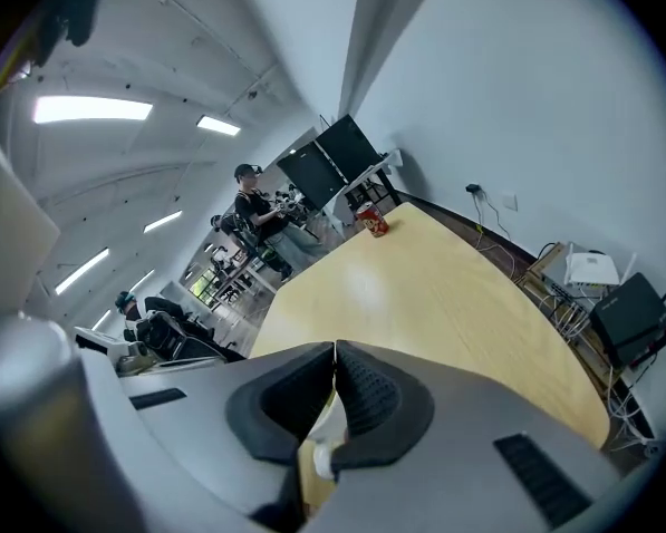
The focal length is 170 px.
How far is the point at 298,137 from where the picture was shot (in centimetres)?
348.1

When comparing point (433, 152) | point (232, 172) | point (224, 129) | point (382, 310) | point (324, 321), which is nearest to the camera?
point (382, 310)

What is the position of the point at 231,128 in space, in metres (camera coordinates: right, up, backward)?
(-1.949, 2.573, -2.341)

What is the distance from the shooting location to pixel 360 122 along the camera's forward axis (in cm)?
168.1

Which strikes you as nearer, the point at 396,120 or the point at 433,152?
the point at 433,152

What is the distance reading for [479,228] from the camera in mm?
963

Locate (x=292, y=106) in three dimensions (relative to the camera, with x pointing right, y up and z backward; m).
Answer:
(-1.004, 3.848, -3.046)

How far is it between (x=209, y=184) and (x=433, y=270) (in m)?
5.522

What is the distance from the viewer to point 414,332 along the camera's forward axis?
206 mm

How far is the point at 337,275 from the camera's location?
45.3 cm

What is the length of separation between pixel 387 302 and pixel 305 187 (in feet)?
3.605

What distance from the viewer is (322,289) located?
45.2 cm

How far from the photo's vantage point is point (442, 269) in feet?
0.780

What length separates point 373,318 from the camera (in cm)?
27.2

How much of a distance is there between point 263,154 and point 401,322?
482.2 centimetres

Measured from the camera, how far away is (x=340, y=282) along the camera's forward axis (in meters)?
0.416

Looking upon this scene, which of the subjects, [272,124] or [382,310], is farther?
[272,124]

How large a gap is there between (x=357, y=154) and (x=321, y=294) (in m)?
1.293

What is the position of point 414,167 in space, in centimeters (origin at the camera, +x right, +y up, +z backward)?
(77.7, 93.8, -136.1)

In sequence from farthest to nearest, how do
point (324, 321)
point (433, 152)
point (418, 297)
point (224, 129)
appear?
point (224, 129), point (433, 152), point (324, 321), point (418, 297)

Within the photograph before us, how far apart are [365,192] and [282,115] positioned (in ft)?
11.220

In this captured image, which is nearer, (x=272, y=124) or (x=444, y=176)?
(x=444, y=176)

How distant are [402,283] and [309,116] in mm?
4763
